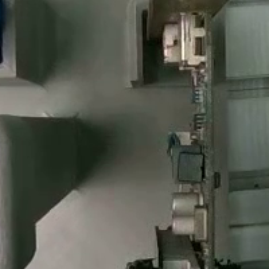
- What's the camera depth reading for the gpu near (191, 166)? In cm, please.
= 15.2
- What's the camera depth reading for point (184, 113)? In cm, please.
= 22.4
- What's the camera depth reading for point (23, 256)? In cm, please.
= 9.2
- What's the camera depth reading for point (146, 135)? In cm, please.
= 22.5
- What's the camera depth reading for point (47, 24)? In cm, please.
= 22.3
